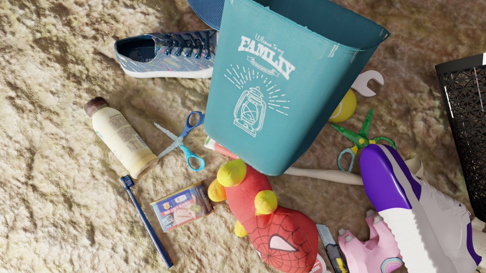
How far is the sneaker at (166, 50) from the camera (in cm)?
61.6
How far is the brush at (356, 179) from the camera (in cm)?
59.0
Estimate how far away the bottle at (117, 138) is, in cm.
63.4
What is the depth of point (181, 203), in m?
0.594
